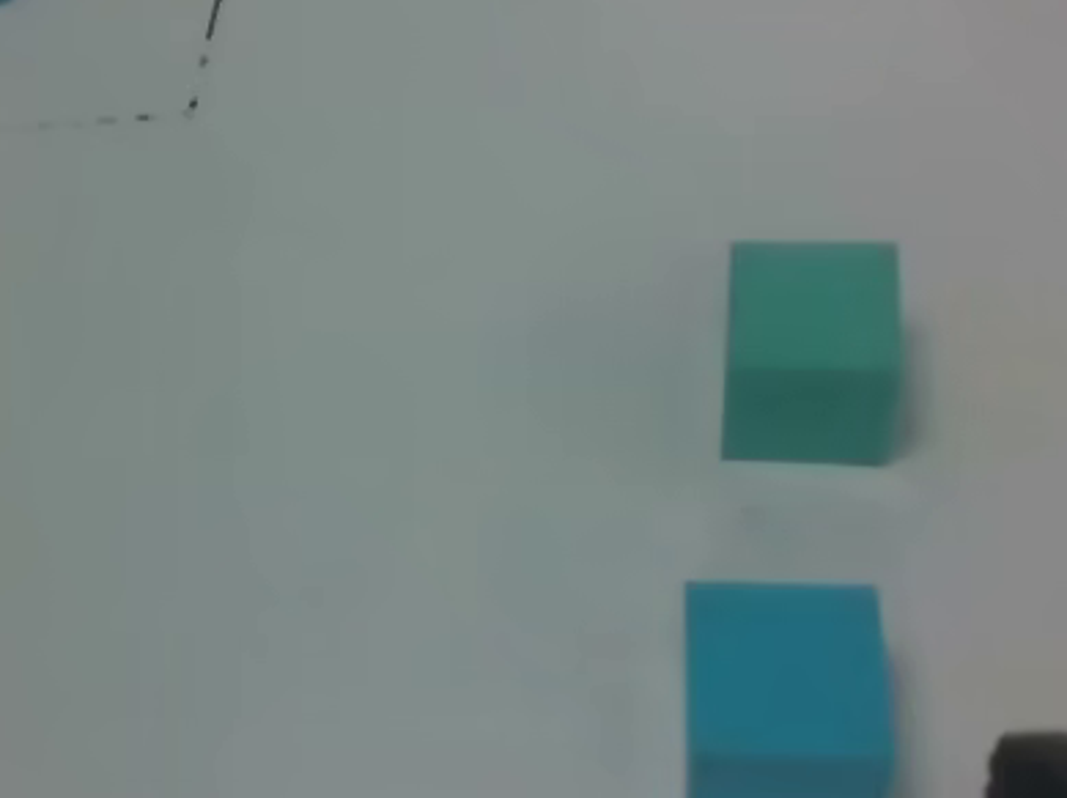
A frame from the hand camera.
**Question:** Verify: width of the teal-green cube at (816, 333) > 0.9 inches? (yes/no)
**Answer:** yes

